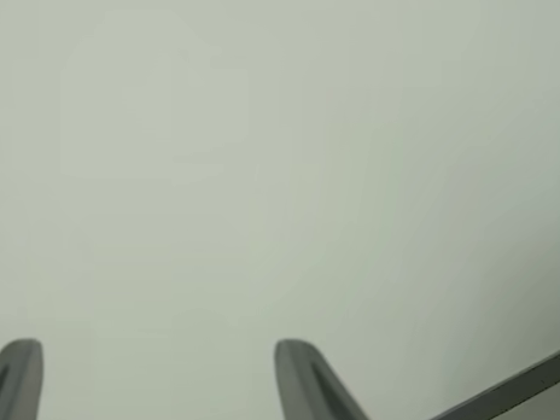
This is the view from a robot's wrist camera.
Measured from the camera, the spot at pixel (478, 122) is 0.764 m away.
The spot at pixel (462, 262) has a depth from the camera of 0.787 m.
A straight line from the spot at pixel (425, 182) to the spot at pixel (478, 122) would be 0.094 m long.
Taking depth into account, the spot at pixel (462, 262) and the spot at pixel (81, 48) are 0.521 m apart.
The spot at pixel (439, 222) is at a depth of 0.764 m.
The camera is separated from the spot at pixel (81, 48) by 0.579 m.
Comparing the spot at pixel (425, 182) and the spot at pixel (191, 136), the smaller distance from the camera belongs to the spot at pixel (191, 136).
